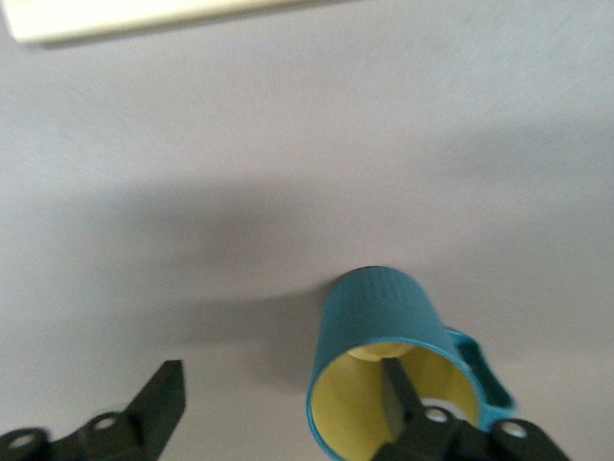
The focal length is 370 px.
the point at (36, 135) camera distance:
0.236 meters
estimated depth of the point at (450, 354):
0.166 meters
spatial distance the point at (471, 296) to the point at (171, 332):
0.212 meters
the point at (539, 15) depth:
0.202 meters
distance between the point at (36, 135) and the point at (550, 390):
0.389 meters
